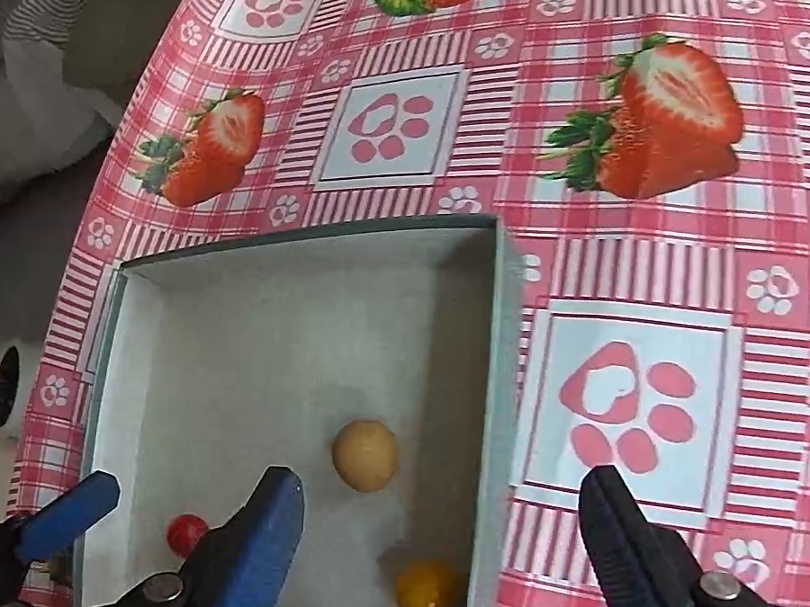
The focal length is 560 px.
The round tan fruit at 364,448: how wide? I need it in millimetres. 22 mm wide.
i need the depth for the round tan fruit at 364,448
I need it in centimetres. Looks like 18.5 cm.
